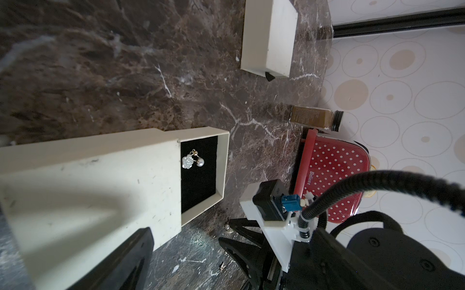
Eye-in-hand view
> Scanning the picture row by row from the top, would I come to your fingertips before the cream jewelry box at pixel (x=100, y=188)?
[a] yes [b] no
b
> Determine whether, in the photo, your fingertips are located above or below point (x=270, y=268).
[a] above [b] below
a
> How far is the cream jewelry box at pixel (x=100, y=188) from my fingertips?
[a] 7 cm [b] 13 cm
a
